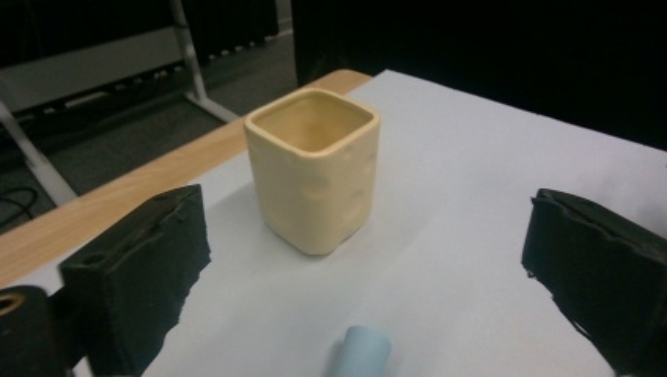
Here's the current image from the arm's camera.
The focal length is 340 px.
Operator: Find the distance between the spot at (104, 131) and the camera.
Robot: 166.9 cm
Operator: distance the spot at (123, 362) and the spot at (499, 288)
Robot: 27.7 cm
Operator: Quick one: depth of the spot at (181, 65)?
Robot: 213.9 cm
